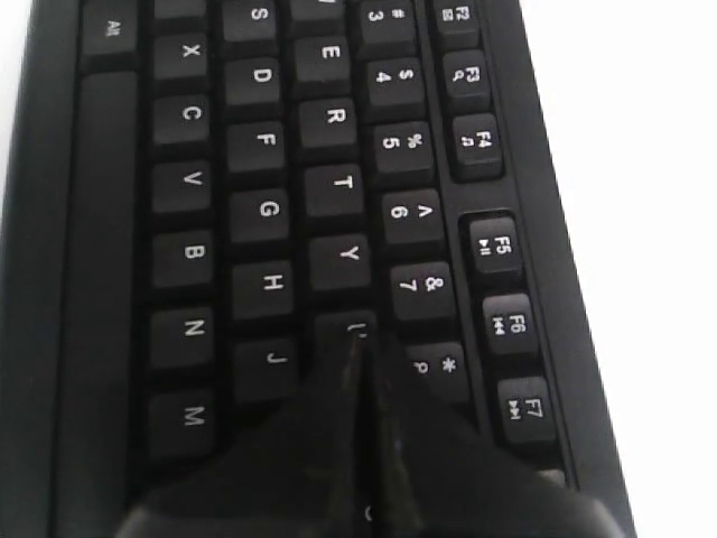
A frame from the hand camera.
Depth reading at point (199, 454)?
12.2 cm.
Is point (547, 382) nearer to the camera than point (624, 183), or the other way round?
Point (547, 382).
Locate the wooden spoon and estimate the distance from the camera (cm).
Wooden spoon not found.
